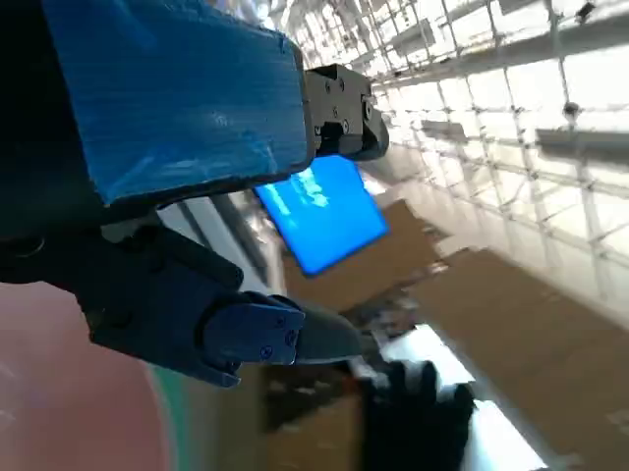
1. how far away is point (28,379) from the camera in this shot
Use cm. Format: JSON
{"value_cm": 27}
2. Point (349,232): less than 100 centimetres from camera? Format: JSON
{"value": false}
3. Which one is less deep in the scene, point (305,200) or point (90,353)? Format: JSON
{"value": "point (90,353)"}
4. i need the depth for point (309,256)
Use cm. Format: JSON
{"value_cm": 132}
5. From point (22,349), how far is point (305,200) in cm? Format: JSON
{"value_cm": 106}
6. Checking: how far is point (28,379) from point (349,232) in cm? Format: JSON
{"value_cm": 112}
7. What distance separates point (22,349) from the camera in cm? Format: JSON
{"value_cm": 26}
